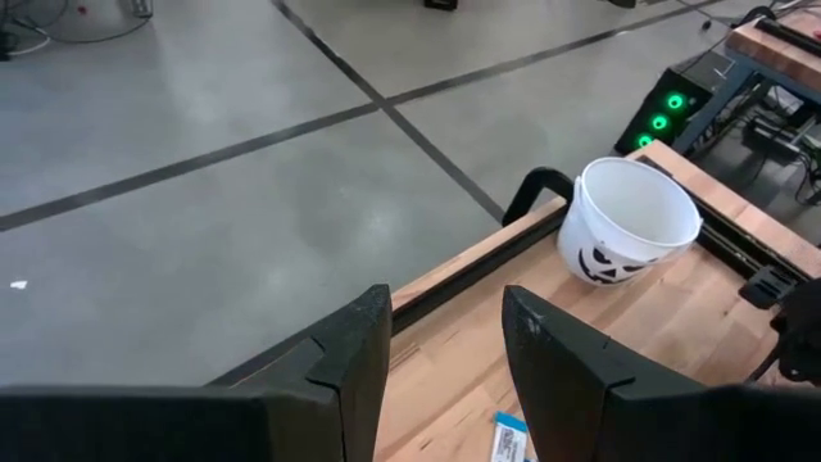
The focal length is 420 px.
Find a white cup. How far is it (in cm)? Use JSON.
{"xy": [651, 212], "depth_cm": 54.9}
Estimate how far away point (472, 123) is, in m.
2.227
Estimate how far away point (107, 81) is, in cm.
197.0
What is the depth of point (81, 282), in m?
1.330
